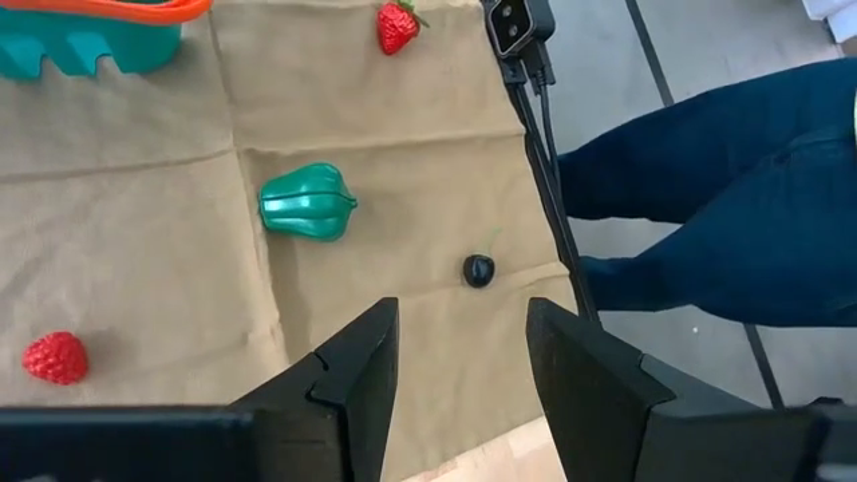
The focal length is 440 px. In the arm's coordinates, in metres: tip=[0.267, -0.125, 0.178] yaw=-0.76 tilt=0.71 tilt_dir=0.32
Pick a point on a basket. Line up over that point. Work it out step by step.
Basket: at (81, 42)
Spot straight below the gripper: (338, 346)
Offset right in the picture ≈ -0.149 m
Offset up in the picture ≈ 0.149 m
Picture right, in the arm's axes = (cos(yaw), sin(yaw)) = (cos(-0.76), sin(-0.76)) = (0.725, -0.689)
Picture up, in the arm's axes = (-sin(yaw), cos(yaw)) = (0.689, 0.725)
Move = offset right × picture right + offset up × picture up = -0.149 × (0.725, -0.689) + 0.149 × (0.689, 0.725) = (-0.005, 0.211) m
New position = tip + move = (0.267, -0.125) + (-0.005, 0.211) = (0.262, 0.086) m
Length of the move = √((-0.005)² + 0.211²) = 0.211 m
Lined up before the move (within 0.02 m)? 0.211 ≥ 0.02, so no
